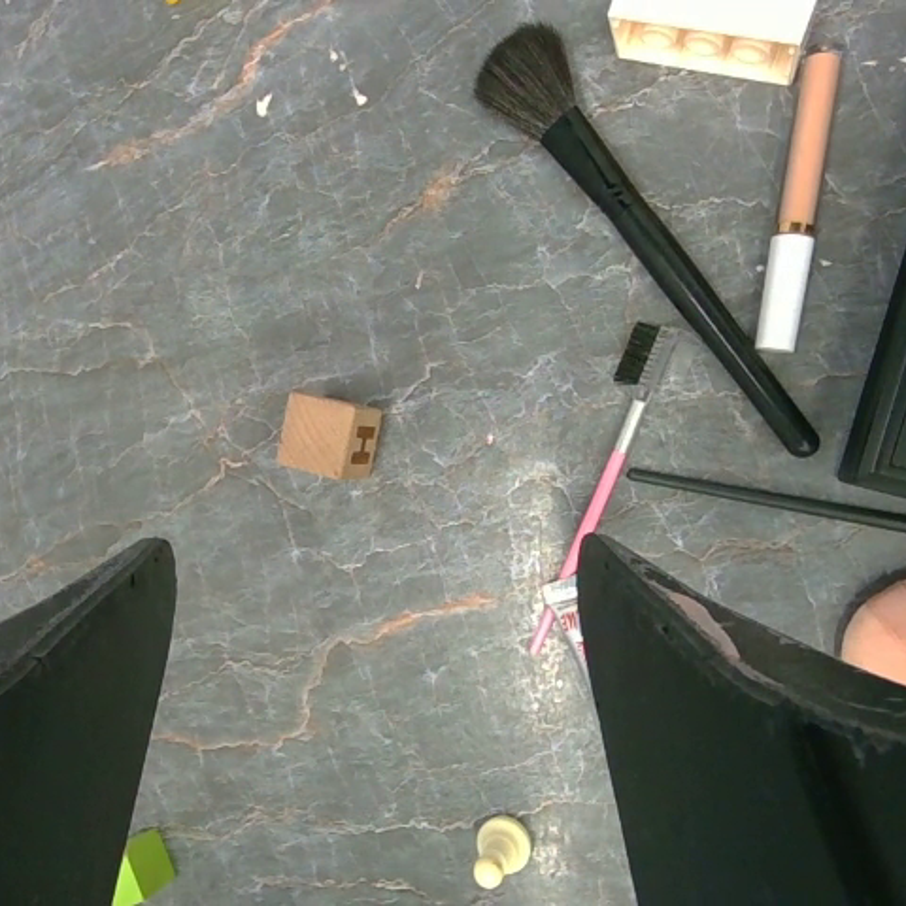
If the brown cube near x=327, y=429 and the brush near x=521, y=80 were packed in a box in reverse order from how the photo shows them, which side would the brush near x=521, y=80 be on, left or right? left
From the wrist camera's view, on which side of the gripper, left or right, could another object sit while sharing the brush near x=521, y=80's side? right
